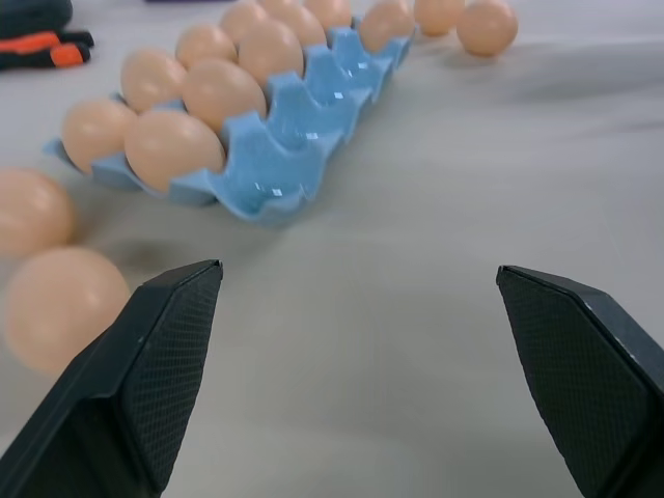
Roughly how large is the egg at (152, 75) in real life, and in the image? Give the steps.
Physical span ~ 3.5 cm
Endpoints: (122, 88), (180, 65)
Span in the image = sqrt((180 - 122)**2 + (88 - 65)**2) = 62 px
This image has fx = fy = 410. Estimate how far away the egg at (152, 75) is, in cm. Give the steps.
Distance from the camera = focal length * physical span / span in the image = 410 * 3.5 / 62 = 23.1 cm
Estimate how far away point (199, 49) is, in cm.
23.4
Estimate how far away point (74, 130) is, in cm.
19.3
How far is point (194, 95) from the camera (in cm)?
20.6
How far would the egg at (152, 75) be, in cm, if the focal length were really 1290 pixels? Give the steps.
Distance from the camera = focal length * physical span / span in the image = 1290 * 3.5 / 62 = 72.8 cm
